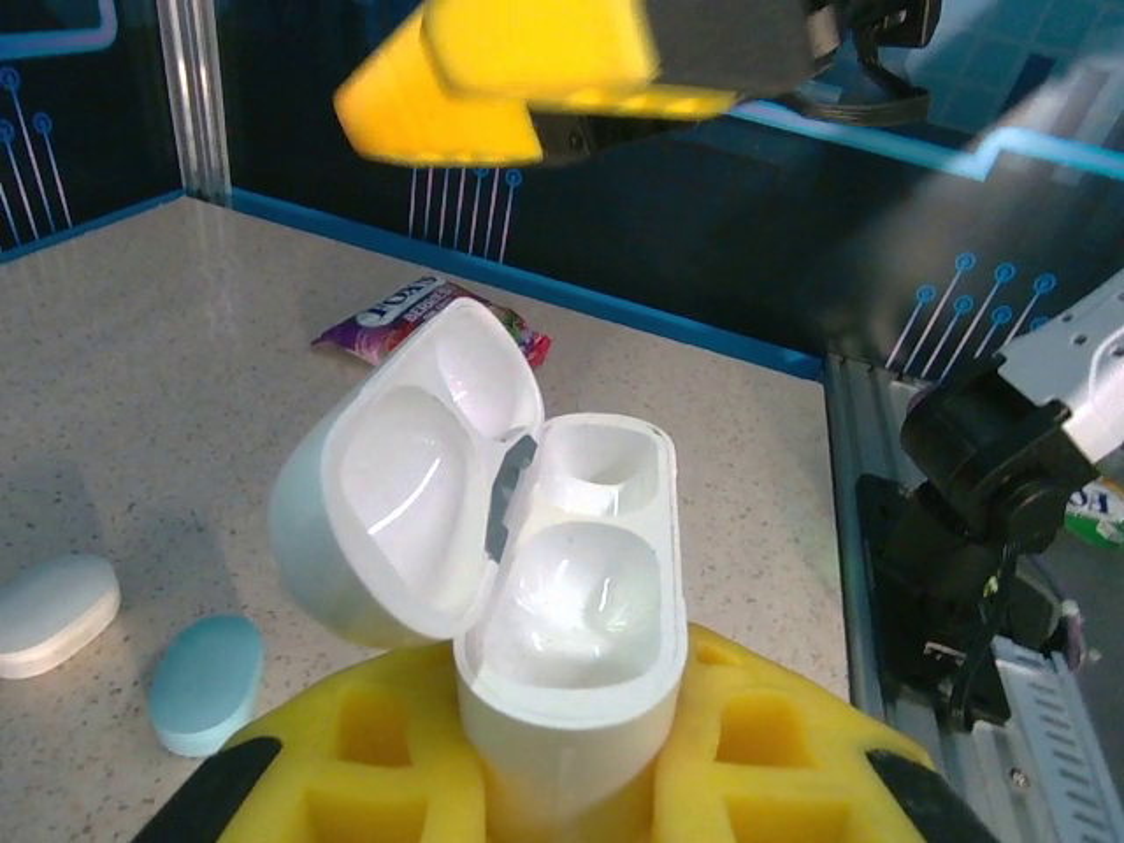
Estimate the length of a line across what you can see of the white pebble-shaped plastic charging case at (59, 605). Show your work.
Physical size ≈ 4.9 cm
Edges: (59, 557), (59, 662)
Size in the image = 662 - 557 = 105 px
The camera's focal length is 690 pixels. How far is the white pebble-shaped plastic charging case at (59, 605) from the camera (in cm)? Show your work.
Depth = focal length × physical size / size in the image = 690 × 4.9 / 105 = 32.2 cm
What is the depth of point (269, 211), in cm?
78.4
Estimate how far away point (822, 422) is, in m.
0.601
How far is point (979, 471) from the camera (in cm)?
35.7
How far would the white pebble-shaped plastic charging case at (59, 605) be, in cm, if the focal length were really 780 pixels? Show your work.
Depth = focal length × physical size / size in the image = 780 × 4.9 / 105 = 36.4 cm
